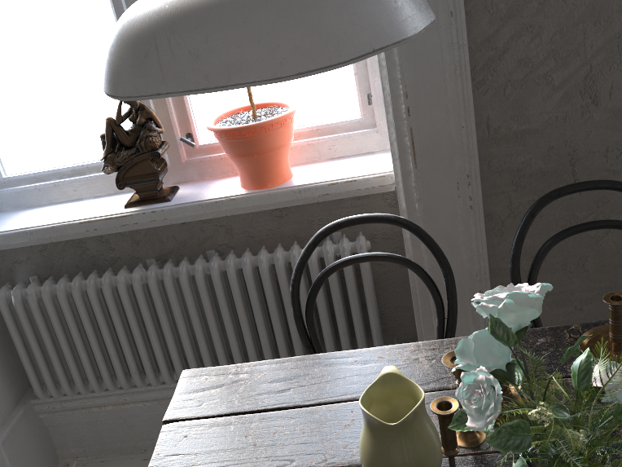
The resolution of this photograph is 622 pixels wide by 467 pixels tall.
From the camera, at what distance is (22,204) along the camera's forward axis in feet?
7.75

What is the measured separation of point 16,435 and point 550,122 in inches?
74.3

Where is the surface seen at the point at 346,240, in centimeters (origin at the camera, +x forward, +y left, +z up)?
(210, -10, -2)

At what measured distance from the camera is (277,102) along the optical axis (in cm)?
216

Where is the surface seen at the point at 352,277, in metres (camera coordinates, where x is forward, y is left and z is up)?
(2.11, -0.12, -0.13)

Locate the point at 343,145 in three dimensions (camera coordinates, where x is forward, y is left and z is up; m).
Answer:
(2.21, -0.10, 0.27)

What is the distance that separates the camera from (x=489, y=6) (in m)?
1.68

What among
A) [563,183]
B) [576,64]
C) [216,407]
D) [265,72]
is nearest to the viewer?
[265,72]

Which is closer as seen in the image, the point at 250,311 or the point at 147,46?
the point at 147,46

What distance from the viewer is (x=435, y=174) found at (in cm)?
182

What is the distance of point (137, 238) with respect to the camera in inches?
87.2

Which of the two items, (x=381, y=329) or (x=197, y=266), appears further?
(x=381, y=329)

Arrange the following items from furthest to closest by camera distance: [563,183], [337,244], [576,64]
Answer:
[337,244], [563,183], [576,64]

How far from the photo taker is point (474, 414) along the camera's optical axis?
0.82 metres

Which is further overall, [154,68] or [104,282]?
[104,282]

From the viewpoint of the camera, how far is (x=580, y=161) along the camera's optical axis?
1812 mm

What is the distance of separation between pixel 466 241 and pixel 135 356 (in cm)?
113

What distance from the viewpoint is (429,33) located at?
168 centimetres

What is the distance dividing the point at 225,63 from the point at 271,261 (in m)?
1.50

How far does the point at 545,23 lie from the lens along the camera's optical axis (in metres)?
1.68

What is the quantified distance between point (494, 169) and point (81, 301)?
1.28 meters

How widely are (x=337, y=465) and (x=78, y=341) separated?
1283 mm

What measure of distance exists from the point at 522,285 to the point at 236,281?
1.32 meters
